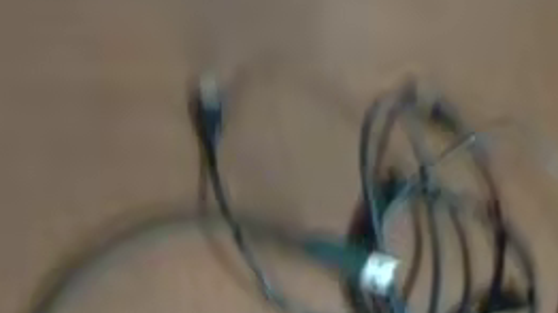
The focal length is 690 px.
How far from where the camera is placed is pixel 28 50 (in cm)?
29.4

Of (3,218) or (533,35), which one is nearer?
(3,218)

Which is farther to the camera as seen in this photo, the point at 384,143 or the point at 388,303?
the point at 384,143

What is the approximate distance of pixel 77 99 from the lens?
29.6 cm

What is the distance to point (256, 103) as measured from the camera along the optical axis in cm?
33.2

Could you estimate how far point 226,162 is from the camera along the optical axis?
315 mm

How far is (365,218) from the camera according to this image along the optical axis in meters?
0.34

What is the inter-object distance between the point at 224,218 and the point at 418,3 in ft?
0.61

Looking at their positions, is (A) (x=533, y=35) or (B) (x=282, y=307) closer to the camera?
(B) (x=282, y=307)

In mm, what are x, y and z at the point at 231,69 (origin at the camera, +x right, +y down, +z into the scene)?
(-21, -41, 332)

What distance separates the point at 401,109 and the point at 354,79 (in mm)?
31

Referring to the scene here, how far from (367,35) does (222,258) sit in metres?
0.15

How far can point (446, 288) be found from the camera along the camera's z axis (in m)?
0.34

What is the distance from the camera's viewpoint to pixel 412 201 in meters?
0.35

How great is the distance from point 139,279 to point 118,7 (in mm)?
121

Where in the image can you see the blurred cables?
(416, 252)

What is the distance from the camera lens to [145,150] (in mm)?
301

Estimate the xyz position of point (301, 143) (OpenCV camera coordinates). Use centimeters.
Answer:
(1.2, -0.6, 33.5)
